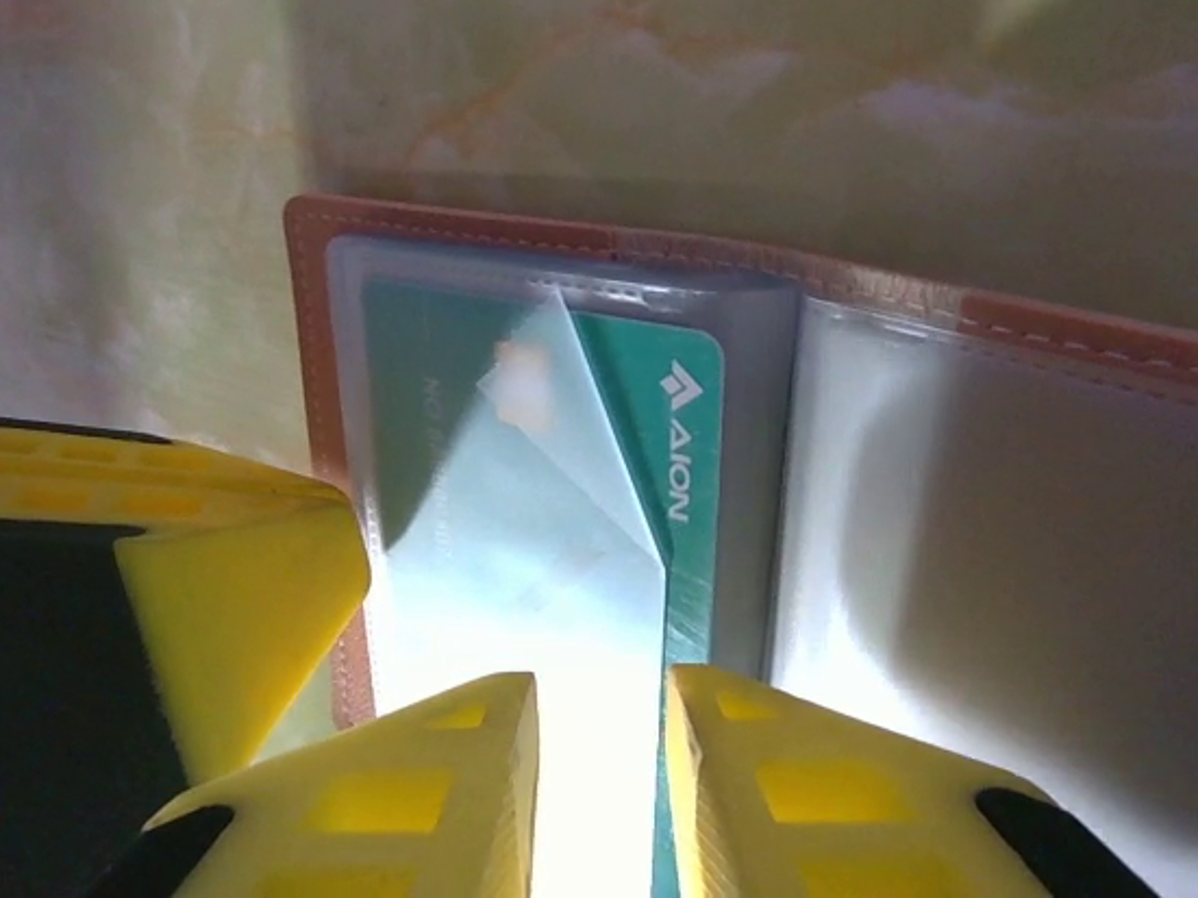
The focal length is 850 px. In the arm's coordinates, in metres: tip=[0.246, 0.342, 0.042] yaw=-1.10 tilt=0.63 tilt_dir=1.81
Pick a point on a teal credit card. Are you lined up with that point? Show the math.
Teal credit card: pixel (544, 490)
Going straight down, the gripper lands at: (662, 651)
Gap right in the picture ≈ -0.016 m
Gap up in the picture ≈ 0.017 m
Picture right, in the arm's axes = (cos(yaw), sin(yaw)) = (cos(-1.10), sin(-1.10)) = (0.454, -0.891)
Picture up, in the arm's axes = (-sin(yaw), cos(yaw)) = (0.891, 0.454)
Move = gap right · picture right + gap up · picture up = -0.016 · (0.454, -0.891) + 0.017 · (0.891, 0.454) = (0.008, 0.022) m
New position = tip + move = (0.246, 0.342) + (0.008, 0.022) = (0.254, 0.364) m
Distance to move = √(0.008² + 0.022²) = 0.023 m
Lined up (within 0.02 m)? 0.023 ≥ 0.02, so no
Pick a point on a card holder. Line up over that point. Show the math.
Card holder: pixel (1027, 572)
Going straight down, the gripper lands at: (662, 651)
Gap right in the picture ≈ 0.037 m
Gap up in the picture ≈ 0.015 m
Picture right, in the arm's axes = (cos(yaw), sin(yaw)) = (cos(-1.10), sin(-1.10)) = (0.454, -0.891)
Picture up, in the arm's axes = (-sin(yaw), cos(yaw)) = (0.891, 0.454)
Move = gap right · picture right + gap up · picture up = 0.037 · (0.454, -0.891) + 0.015 · (0.891, 0.454) = (0.030, -0.026) m
New position = tip + move = (0.246, 0.342) + (0.030, -0.026) = (0.276, 0.316) m
Distance to move = √(0.030² + (-0.026)²) = 0.040 m
Lined up before moving (within 0.02 m)? 0.040 ≥ 0.02, so no
